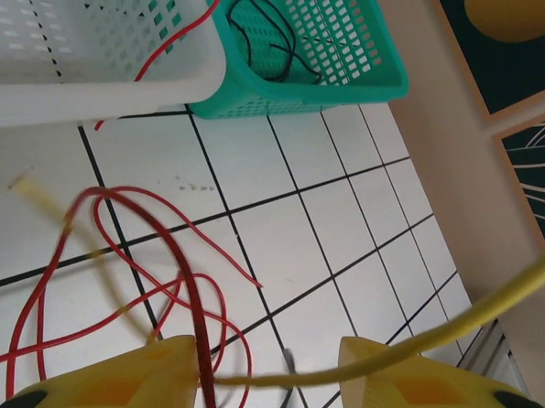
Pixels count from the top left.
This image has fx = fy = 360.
Q1. to point at the teal basket at (346, 61) how must the gripper move in left right and up down
Give it in m. Just the number. Use signs: + is right and down.
A1. 0.097, -0.052

Q2. In the picture from the camera on the wrist, what's the up/down difference between the white basket at (53, 59) and the gripper's direction line in m? Just the number. Count down as positive.
A2. -0.062

Q3. Estimate the camera's range to the teal basket at (346, 61). Give it in m. Just the number.
A3. 0.431

Q4. how much to nudge the hand left or right for the white basket at (53, 59)
Give it in m. Just the number. Positive means right.
A4. -0.156

Q5. What's the forward offset of the white basket at (53, 59) from the fingertips along the tool axis in m? Just the number.
A5. 0.220

